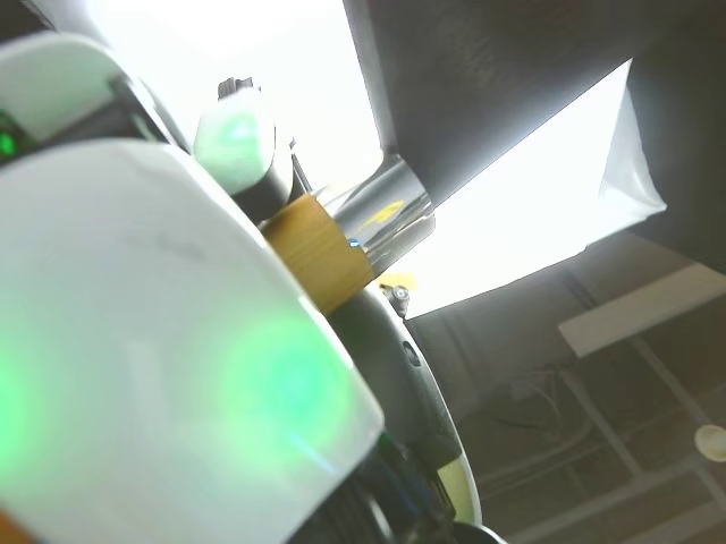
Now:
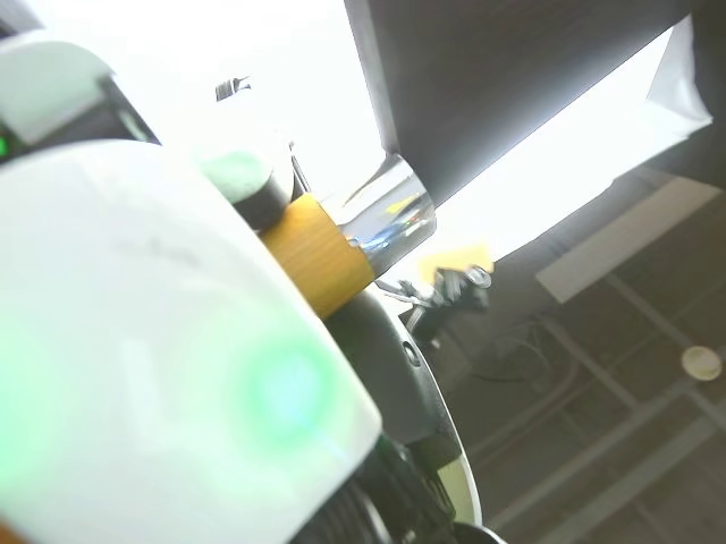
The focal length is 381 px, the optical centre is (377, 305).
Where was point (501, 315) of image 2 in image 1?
[520, 358]
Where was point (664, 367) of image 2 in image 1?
[676, 441]
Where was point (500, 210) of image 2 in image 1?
[477, 254]
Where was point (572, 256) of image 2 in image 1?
[598, 314]
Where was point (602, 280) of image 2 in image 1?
[626, 342]
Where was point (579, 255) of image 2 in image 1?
[605, 314]
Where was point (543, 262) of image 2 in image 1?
[569, 314]
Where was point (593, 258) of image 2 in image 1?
[620, 320]
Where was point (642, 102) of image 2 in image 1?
[598, 186]
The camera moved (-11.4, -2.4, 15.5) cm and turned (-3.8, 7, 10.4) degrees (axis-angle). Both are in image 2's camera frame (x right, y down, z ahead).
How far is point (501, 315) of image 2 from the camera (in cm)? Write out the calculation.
Same point in image 1: (520, 358)
Lens distortion: small
Without the rotation = (520, 358) rotated by (3.8, -7, -10.4) degrees = (473, 310)
Shift in x = 473 - 501 = -28 px
Pixels from centre = 473 - 377 = 96 px
Depth = (focal length · move right - pixels from centre · move ahead) / shift = (381 · (-11.4) - 96 · 15.5) / (-28) = (-4343.4 - 1488) / (-28) = -5831.4 / (-28) = 208.3 cm
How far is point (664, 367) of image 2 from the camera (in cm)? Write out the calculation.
Same point in image 1: (676, 441)
Lens distortion: too large to triangulate
Depth by eye ≈ 179.0 cm
